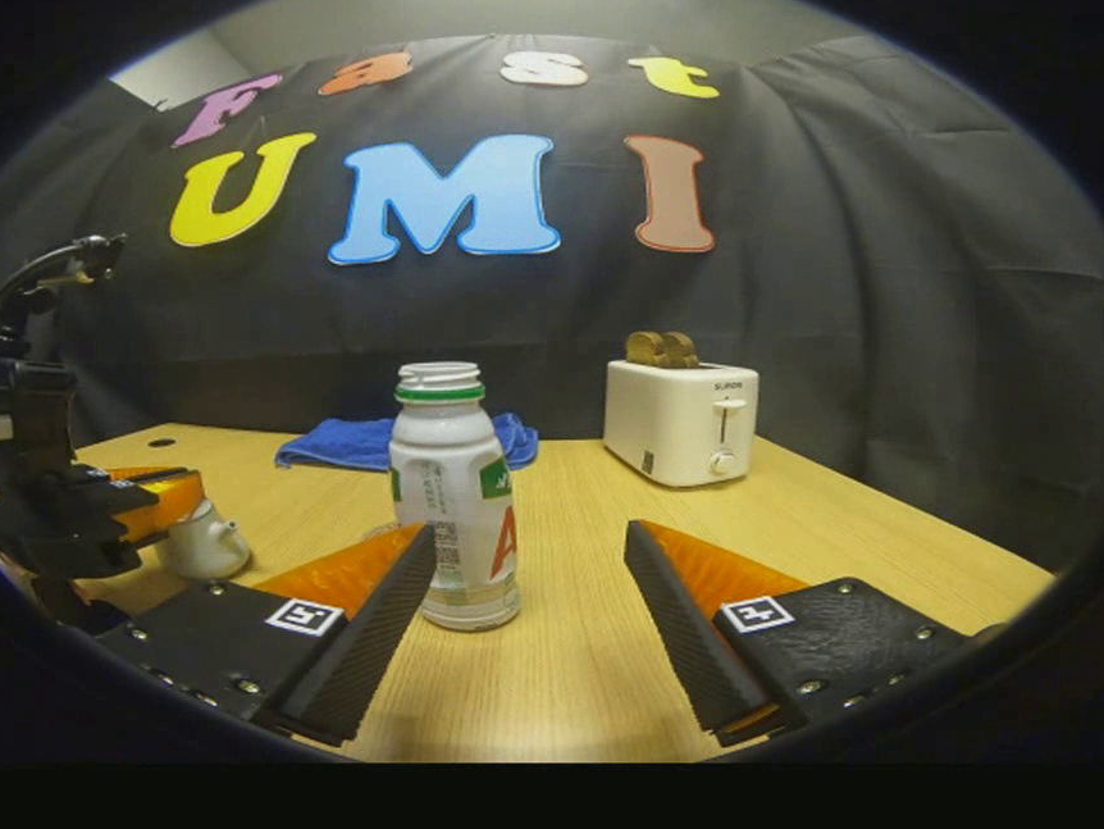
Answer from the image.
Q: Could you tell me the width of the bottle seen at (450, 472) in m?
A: 0.053m
